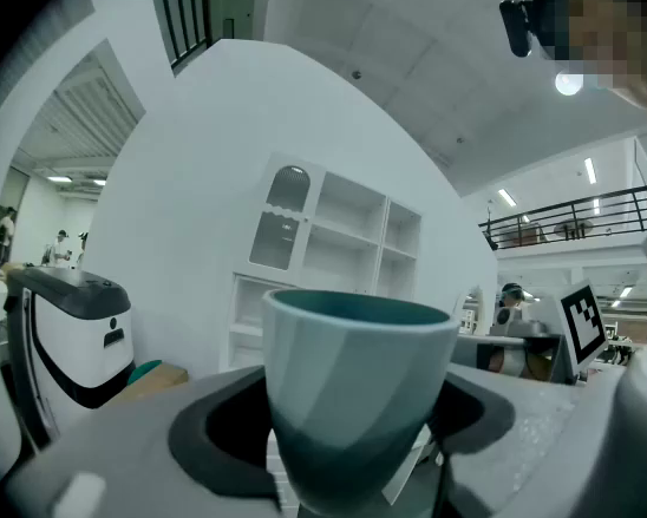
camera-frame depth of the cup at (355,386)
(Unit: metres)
0.045 m

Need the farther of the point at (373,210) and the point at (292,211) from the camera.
the point at (373,210)

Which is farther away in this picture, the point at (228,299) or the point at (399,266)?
the point at (399,266)

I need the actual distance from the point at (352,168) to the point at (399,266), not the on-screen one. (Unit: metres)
0.785 m

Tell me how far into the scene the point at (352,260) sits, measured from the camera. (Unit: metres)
1.137 m

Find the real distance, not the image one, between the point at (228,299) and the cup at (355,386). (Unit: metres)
0.840 m

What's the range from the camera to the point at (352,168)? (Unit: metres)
1.234 m

